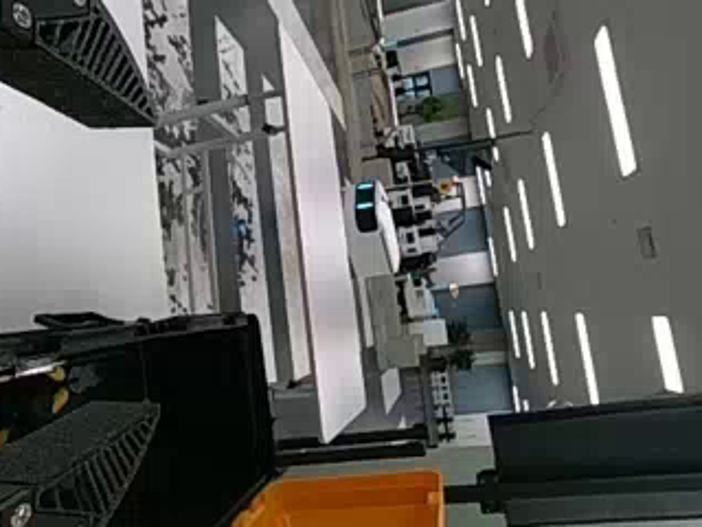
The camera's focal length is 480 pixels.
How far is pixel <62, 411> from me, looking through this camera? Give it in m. 0.411
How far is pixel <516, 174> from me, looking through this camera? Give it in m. 8.433
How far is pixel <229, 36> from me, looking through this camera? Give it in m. 2.832
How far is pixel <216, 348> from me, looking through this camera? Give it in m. 0.518
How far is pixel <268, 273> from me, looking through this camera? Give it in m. 3.041
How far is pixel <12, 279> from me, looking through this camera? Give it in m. 0.391
